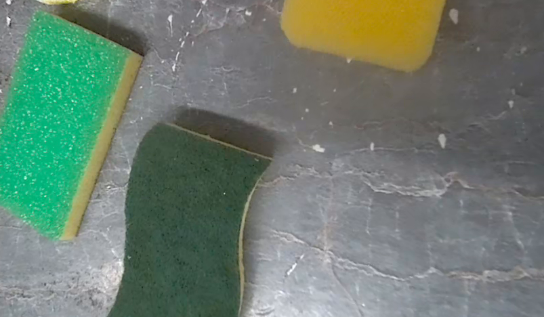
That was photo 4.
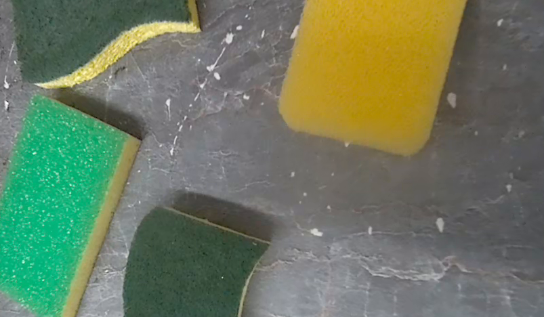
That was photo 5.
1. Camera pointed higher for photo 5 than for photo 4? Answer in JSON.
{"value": "yes"}
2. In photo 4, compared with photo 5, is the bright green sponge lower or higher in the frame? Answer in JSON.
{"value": "higher"}
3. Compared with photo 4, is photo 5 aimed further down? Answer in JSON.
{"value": "no"}
